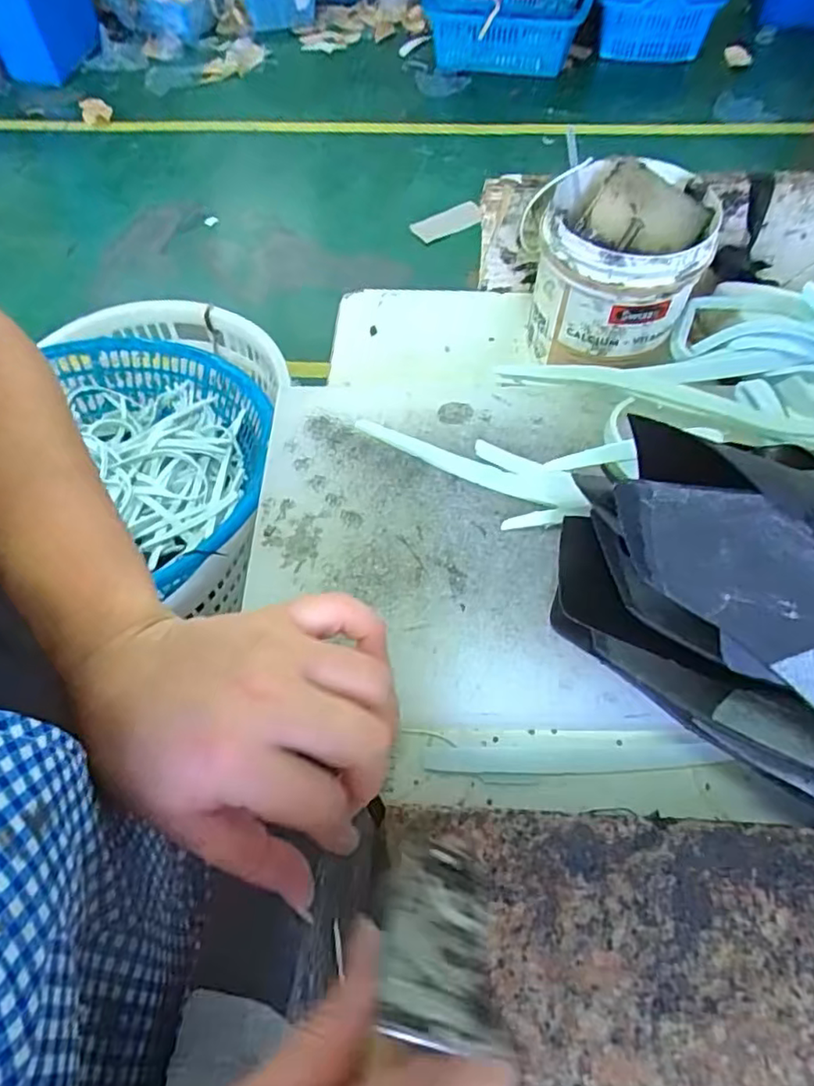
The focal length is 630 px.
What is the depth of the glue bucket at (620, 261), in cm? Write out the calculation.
Edges: (620, 157), (620, 364)
Real size ≈ 12.3 cm
Apparent size = 364 - 157 = 207 px
Distance from the camera = focal length × real size / apparent size = 630 × 12.3 / 207 = 37.4 cm
